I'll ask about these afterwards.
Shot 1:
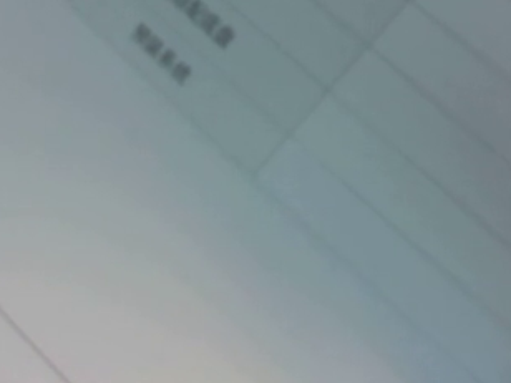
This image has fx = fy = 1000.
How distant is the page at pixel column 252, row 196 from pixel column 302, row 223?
0.008 m.
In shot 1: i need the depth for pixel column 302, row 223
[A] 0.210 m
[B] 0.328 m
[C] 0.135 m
C
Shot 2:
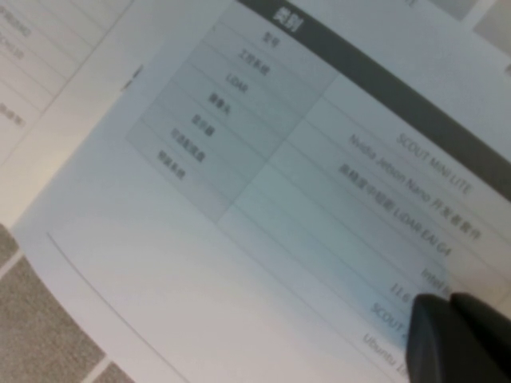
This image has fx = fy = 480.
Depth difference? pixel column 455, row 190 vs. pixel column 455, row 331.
0.027 m.
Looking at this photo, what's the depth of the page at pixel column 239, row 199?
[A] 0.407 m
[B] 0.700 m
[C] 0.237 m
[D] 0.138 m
D
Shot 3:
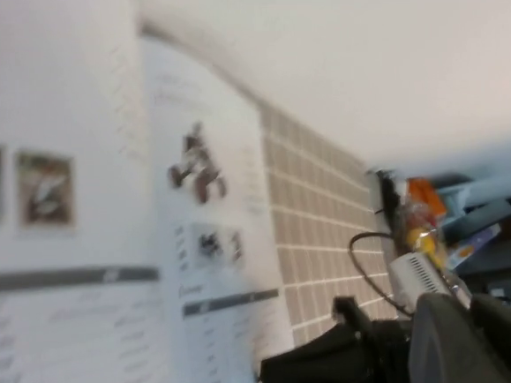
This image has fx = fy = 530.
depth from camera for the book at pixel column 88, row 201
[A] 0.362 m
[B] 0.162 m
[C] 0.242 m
C
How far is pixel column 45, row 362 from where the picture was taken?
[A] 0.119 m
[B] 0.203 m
B
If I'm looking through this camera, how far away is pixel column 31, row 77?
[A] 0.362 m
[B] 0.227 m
B
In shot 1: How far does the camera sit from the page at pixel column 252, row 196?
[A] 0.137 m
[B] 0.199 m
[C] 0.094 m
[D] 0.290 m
A
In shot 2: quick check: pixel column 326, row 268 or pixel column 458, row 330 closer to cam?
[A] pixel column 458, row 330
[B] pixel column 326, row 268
A
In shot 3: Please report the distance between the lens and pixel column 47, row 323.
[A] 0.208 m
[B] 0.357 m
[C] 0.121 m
A
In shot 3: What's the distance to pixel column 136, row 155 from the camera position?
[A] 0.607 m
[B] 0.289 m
B
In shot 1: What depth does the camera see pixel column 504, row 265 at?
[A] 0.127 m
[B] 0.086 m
A
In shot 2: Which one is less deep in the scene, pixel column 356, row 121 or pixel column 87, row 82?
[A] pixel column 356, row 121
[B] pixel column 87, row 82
A
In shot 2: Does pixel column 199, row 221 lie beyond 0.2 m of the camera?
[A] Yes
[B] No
B
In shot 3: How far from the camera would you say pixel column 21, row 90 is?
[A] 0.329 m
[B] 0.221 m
B
